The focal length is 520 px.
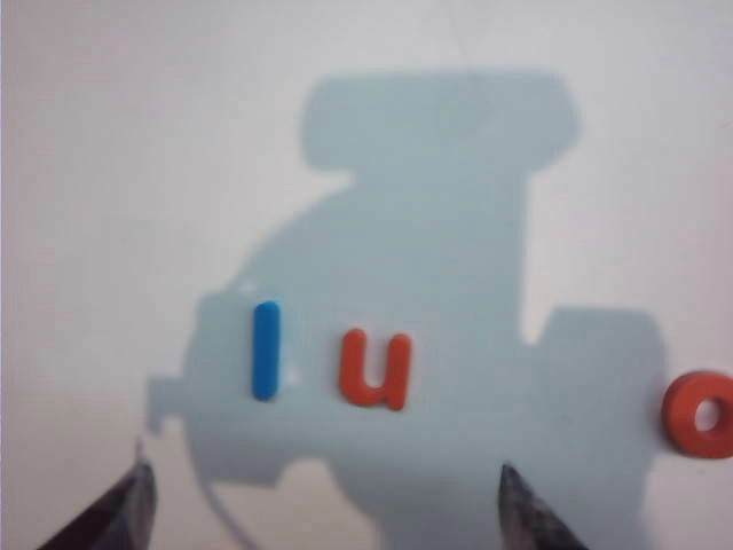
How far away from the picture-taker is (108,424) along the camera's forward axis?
0.602 feet

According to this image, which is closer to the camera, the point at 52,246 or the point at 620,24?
the point at 620,24

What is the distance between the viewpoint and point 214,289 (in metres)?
0.175

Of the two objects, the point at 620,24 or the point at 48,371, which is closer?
the point at 620,24

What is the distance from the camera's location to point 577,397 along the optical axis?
6.24 inches

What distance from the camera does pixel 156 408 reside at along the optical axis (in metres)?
0.180

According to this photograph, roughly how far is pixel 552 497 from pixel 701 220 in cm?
9.4

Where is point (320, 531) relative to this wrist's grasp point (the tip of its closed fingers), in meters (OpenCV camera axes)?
(-0.009, 0.048, 0.077)

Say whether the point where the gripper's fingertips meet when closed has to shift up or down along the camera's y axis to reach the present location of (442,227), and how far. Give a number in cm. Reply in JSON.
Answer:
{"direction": "up", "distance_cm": 5.2}

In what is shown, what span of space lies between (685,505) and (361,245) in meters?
0.125

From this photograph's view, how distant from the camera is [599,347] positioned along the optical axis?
15.7 cm

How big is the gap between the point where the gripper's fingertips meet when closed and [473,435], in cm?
8.0

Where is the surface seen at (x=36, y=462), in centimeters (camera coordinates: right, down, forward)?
(-12.2, 6.8, 18.9)

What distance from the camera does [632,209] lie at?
15.4 cm

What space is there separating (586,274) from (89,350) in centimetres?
16.7

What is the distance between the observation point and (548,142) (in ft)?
0.513

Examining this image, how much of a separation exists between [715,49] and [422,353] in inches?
4.82

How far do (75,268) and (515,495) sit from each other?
0.164m

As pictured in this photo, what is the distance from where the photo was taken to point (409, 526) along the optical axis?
168 millimetres

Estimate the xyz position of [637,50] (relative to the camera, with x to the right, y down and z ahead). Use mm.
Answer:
(77, -64, 152)

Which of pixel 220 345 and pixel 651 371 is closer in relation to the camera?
pixel 651 371

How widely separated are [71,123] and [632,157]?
7.20 inches

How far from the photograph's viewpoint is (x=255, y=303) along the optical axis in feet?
0.568

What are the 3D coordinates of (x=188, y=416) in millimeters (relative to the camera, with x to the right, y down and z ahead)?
(-63, 49, 178)

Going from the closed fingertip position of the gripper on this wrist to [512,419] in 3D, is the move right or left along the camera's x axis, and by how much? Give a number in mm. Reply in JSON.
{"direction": "right", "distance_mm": 52}
